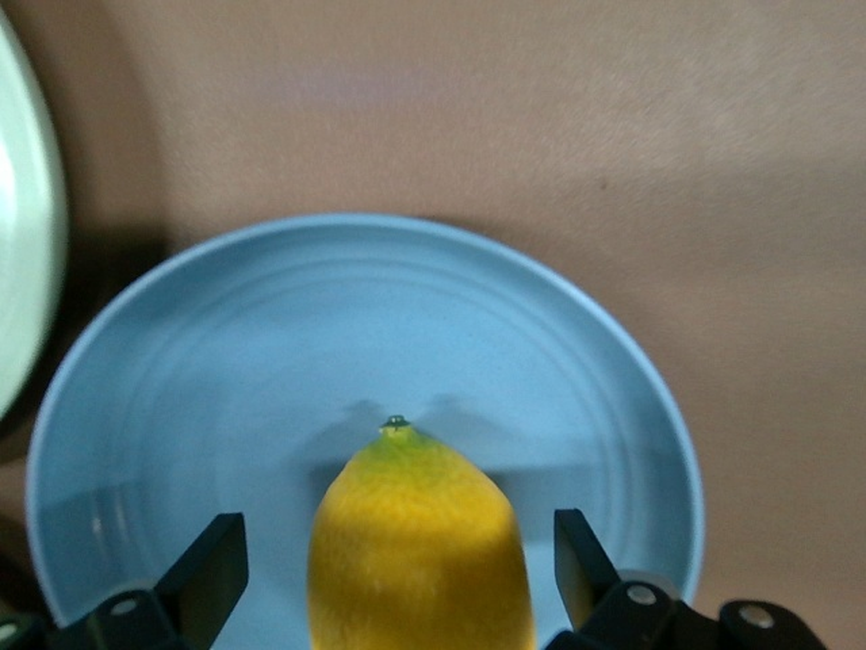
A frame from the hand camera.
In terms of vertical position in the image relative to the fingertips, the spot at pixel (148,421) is further up.
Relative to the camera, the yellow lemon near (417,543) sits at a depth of 4.8 inches.
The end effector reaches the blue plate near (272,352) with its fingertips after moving 1.5 inches to the left, 2.1 inches up and 0.1 inches forward.
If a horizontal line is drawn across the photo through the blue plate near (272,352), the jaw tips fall below it.
